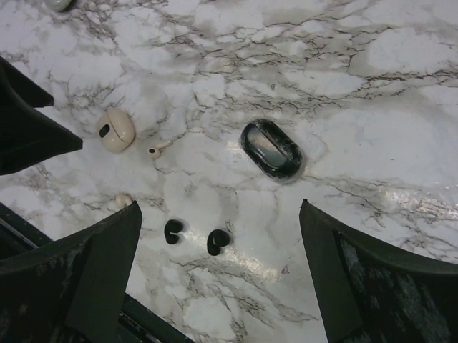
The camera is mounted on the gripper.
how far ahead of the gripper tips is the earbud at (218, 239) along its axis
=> 49 mm
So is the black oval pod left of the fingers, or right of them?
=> right
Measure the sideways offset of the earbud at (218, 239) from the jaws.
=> left by 6 mm
